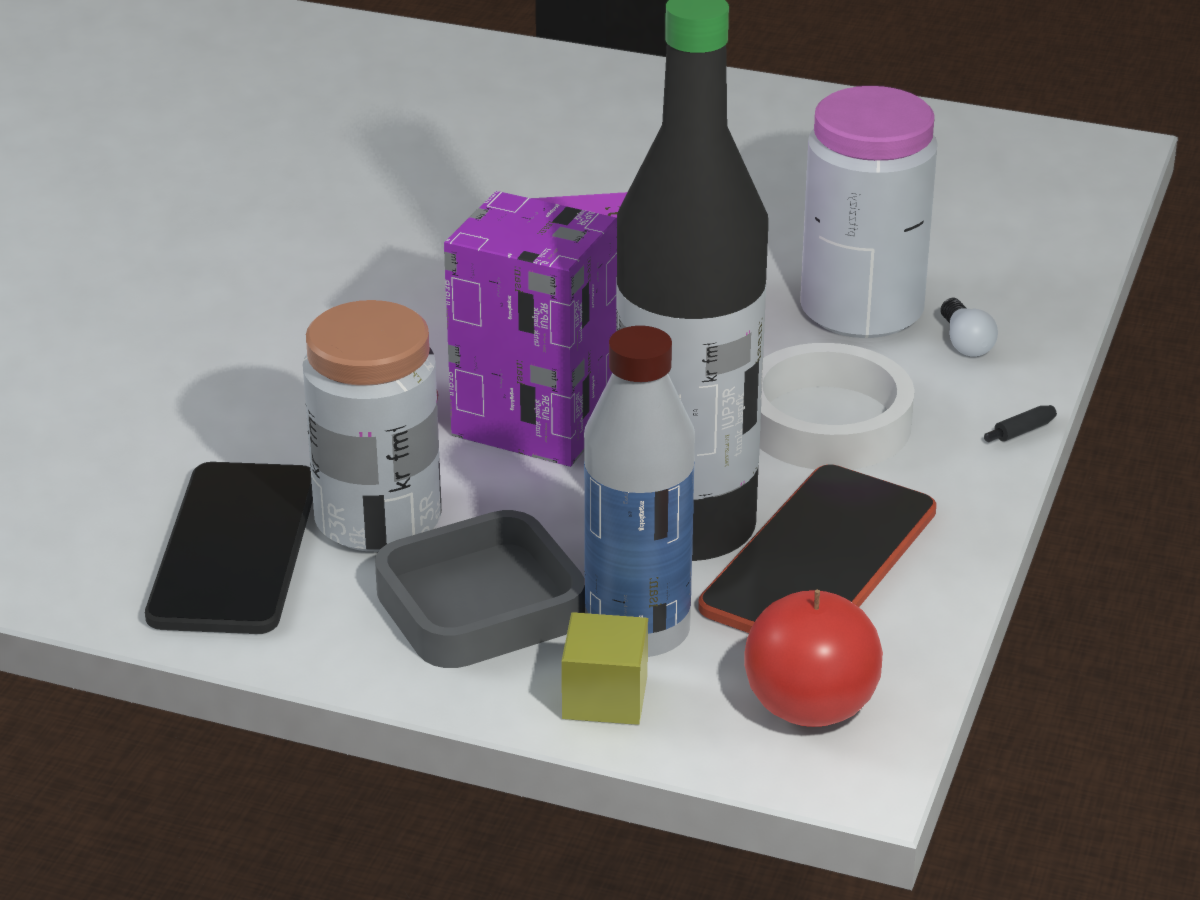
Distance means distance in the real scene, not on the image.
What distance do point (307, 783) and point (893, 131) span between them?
1064 mm

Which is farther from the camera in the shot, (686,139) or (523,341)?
(523,341)

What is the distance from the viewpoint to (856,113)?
1.508 metres

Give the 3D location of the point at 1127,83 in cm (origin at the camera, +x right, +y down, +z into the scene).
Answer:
(70.6, -49.0, 348.6)

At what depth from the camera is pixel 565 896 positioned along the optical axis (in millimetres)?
2217

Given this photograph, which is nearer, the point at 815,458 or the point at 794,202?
the point at 815,458

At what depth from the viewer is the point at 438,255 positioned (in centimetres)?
164.2

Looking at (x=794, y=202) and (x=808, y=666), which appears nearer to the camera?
(x=808, y=666)

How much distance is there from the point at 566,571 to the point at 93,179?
0.558 metres

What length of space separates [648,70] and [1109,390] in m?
1.155

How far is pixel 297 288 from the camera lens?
1609 millimetres

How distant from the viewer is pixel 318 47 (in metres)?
1.890

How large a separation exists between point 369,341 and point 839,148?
32.5 centimetres

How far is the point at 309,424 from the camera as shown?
1356 millimetres

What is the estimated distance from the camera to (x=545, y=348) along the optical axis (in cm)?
141.2

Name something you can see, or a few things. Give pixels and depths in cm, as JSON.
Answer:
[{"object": "bulb", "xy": [969, 328], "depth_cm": 152.6}, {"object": "jar", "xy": [372, 424], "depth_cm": 133.2}]

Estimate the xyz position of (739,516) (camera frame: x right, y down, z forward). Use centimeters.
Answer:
(7.4, 3.5, 137.5)

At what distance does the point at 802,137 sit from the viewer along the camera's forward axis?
1.774 meters
